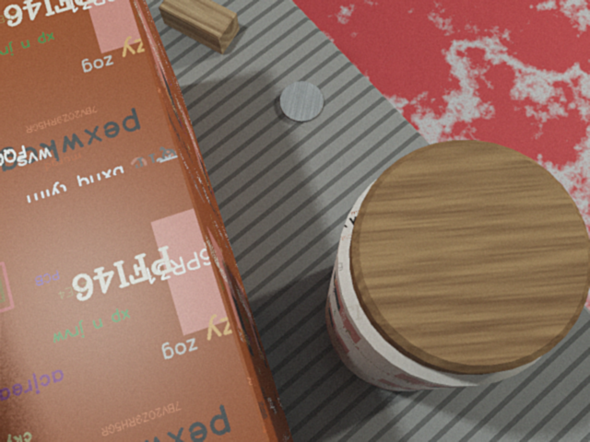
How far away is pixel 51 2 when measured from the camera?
0.186 metres

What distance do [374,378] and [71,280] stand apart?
0.476 feet

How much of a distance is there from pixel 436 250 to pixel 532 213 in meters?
0.029

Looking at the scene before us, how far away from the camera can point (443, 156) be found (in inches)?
7.32

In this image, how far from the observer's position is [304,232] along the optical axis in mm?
332

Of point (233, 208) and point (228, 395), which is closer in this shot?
point (228, 395)

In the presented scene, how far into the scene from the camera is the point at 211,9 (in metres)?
0.346

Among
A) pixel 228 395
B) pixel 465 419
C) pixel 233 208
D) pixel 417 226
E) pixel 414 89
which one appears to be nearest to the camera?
pixel 228 395

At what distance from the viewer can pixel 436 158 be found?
7.32 inches

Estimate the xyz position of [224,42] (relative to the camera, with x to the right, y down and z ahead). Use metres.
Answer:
(-0.037, -0.094, 0.352)

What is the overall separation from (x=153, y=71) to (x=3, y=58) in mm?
41

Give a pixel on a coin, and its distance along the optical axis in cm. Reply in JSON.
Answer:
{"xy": [301, 101], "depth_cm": 34.9}

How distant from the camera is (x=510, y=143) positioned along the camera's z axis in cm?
99.7

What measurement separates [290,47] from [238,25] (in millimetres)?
30

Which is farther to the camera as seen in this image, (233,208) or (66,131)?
(233,208)

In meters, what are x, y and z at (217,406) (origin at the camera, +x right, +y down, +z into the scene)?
(-0.018, 0.044, 0.157)

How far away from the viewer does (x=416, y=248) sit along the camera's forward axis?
0.179 meters

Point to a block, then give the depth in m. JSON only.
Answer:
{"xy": [201, 21], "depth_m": 0.344}

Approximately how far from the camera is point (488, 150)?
18.6cm
